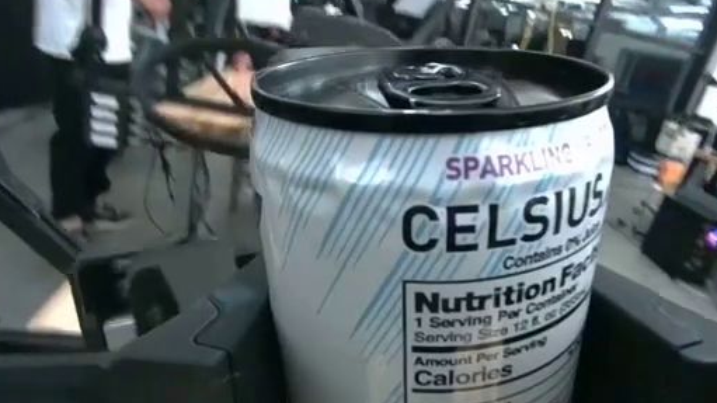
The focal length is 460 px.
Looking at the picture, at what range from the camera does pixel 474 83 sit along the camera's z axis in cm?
7.4

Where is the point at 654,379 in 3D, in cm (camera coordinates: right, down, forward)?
(3.9, 2.4, 5.9)

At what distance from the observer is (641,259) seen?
3253 millimetres

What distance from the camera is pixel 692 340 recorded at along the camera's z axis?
5.9cm

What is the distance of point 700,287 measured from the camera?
2959 mm

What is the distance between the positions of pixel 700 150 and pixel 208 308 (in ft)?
13.364

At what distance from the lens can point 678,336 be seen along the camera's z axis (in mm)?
60

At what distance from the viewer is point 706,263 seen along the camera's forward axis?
2.906 meters

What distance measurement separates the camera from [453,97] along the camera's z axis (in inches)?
2.76

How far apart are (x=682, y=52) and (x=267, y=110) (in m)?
5.398

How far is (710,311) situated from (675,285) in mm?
261

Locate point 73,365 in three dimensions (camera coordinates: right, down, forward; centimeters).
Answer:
(-2.2, 1.2, 3.6)

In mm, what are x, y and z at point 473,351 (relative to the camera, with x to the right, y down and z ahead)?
(15, 20, 60)

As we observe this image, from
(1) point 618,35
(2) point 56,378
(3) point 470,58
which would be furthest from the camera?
(1) point 618,35

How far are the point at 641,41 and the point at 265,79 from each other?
521.0 centimetres

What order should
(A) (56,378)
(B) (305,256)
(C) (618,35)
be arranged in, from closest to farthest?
1. (A) (56,378)
2. (B) (305,256)
3. (C) (618,35)

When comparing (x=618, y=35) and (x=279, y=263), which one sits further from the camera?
(x=618, y=35)

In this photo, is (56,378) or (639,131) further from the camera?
(639,131)

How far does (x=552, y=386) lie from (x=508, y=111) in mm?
44

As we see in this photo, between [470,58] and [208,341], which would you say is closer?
[208,341]

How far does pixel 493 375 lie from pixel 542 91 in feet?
0.154

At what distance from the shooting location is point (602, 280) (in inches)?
3.09

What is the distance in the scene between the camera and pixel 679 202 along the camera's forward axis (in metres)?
3.038
